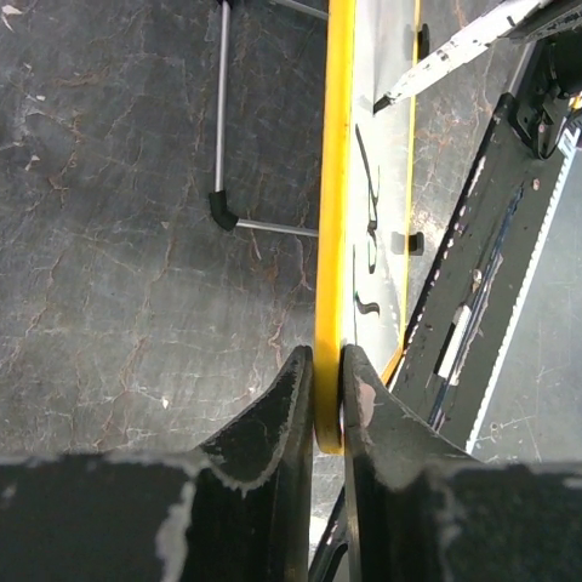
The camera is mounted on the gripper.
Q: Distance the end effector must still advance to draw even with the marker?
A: ~0.092 meters.
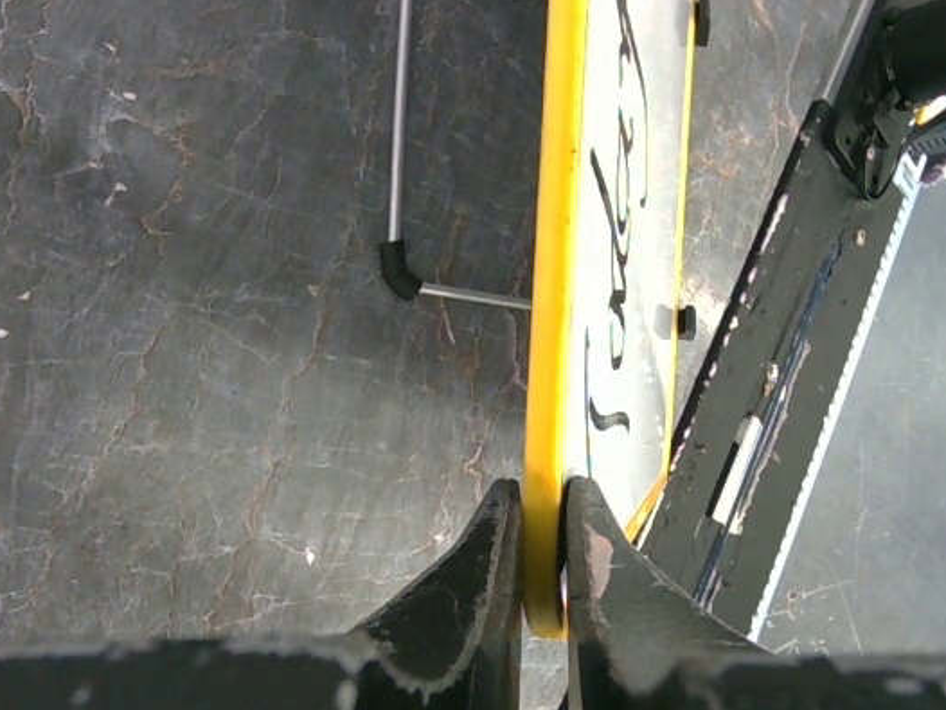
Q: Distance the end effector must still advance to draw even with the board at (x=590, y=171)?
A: ~0.035 meters.
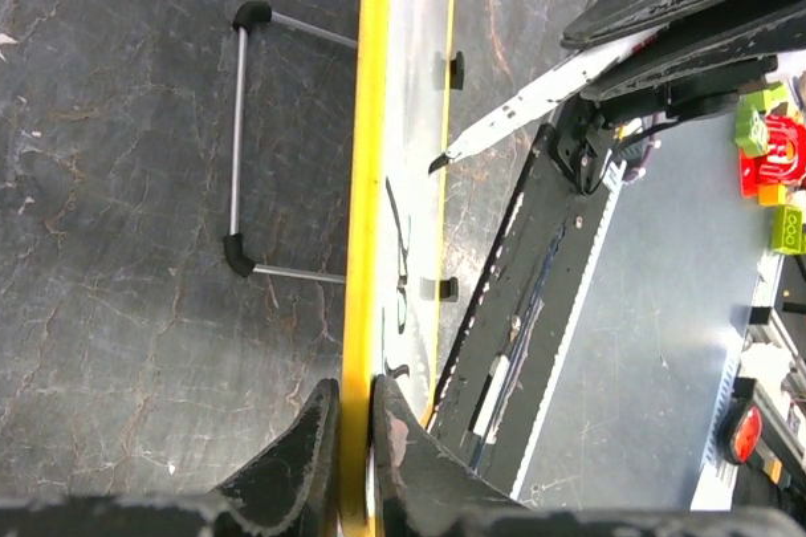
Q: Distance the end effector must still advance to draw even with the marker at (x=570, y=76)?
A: ~0.080 meters.
